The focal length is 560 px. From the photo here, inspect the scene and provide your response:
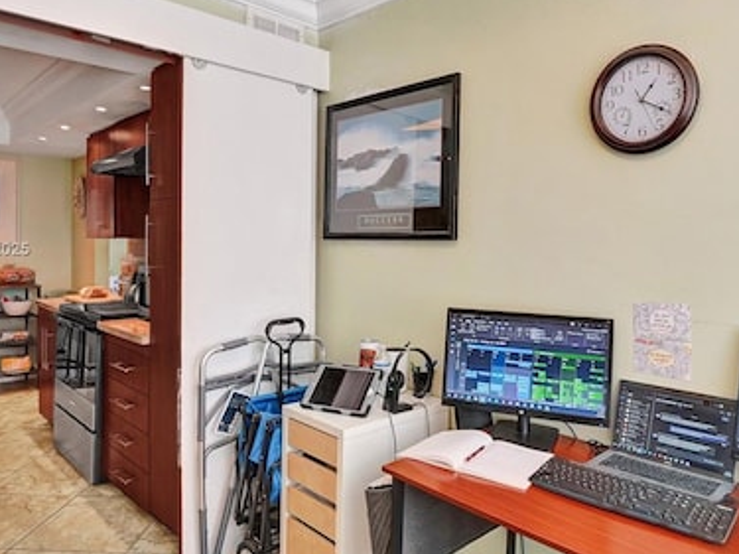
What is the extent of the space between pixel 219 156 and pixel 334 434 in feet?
4.34

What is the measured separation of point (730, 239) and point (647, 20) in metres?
0.75

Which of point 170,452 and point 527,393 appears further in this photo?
point 170,452

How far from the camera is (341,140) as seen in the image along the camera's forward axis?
8.93 ft

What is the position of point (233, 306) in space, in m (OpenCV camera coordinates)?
(-0.61, 0.13, 2.60)

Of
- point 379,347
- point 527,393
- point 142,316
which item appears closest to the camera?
point 527,393

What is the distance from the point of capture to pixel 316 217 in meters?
2.90

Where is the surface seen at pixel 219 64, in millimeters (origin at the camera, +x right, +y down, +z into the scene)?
(-645, -934, 2435)

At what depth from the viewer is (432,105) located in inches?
91.1

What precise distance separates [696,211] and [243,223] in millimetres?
1850

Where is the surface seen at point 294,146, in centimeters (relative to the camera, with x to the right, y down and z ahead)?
(-36, -65, 274)

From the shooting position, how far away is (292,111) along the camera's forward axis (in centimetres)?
271

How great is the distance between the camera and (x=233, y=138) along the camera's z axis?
253 cm

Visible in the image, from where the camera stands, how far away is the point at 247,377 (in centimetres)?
264

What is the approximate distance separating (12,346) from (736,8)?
630 centimetres

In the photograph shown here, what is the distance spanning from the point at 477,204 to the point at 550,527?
1.25 m

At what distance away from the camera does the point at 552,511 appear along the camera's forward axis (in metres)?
1.38

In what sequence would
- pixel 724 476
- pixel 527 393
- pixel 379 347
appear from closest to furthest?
1. pixel 724 476
2. pixel 527 393
3. pixel 379 347

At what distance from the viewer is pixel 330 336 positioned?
288 cm

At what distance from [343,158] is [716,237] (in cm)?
168

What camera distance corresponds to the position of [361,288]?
2.70 m

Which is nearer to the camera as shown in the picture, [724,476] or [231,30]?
[724,476]

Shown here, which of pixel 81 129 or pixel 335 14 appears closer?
pixel 335 14
